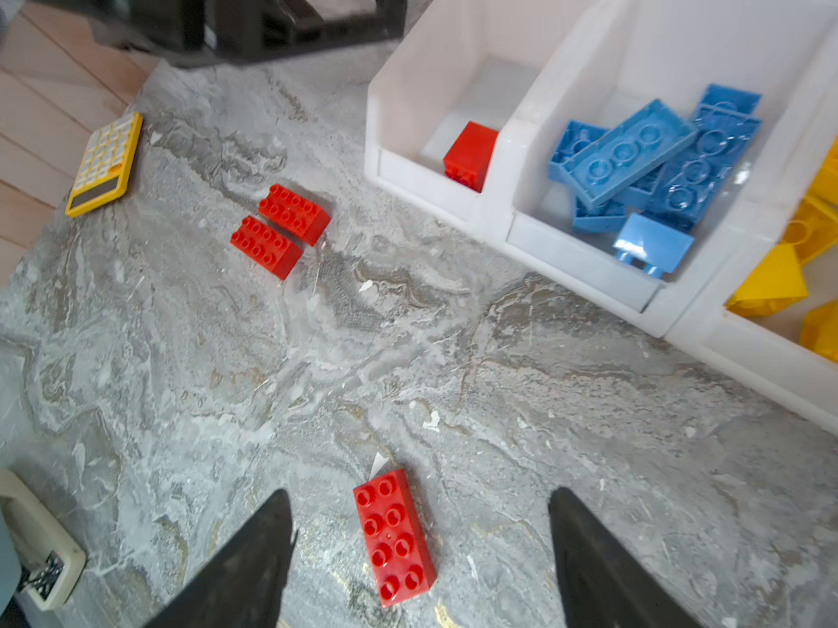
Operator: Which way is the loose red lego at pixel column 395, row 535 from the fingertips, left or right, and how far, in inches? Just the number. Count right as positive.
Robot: -0.5
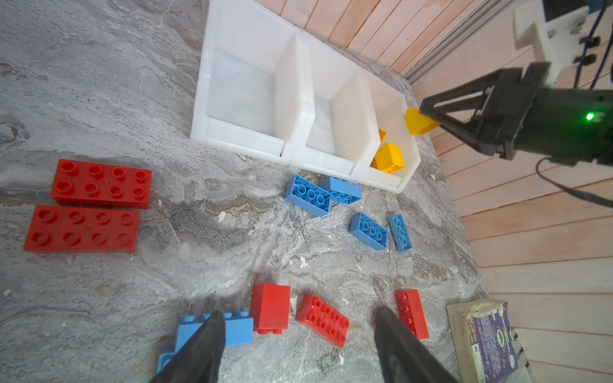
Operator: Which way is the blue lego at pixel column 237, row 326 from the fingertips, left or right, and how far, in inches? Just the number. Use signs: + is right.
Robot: -2.2
